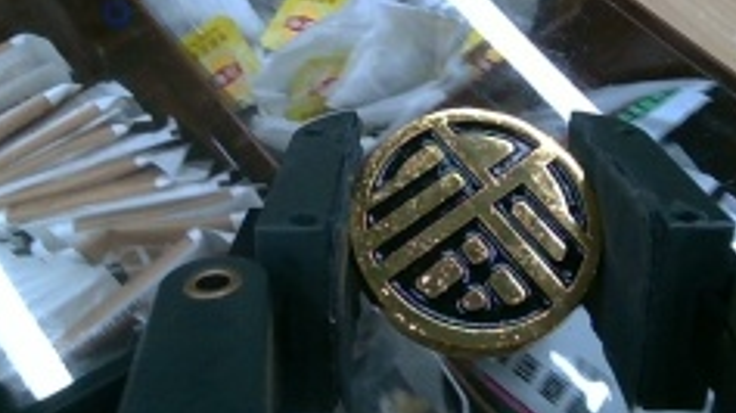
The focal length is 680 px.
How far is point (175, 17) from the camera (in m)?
0.252
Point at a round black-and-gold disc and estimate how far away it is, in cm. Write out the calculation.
Position in the image: (476, 243)
Edge pixels: (420, 119), (529, 339)
Size in the image = sqrt((529 - 420)^2 + (339 - 119)^2) = 246 px
True size: about 3.3 cm
Distance = focal length * true size / size in the image = 680 * 3.3 / 246 = 9.1 cm
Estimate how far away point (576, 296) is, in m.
0.086
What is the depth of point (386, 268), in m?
0.087
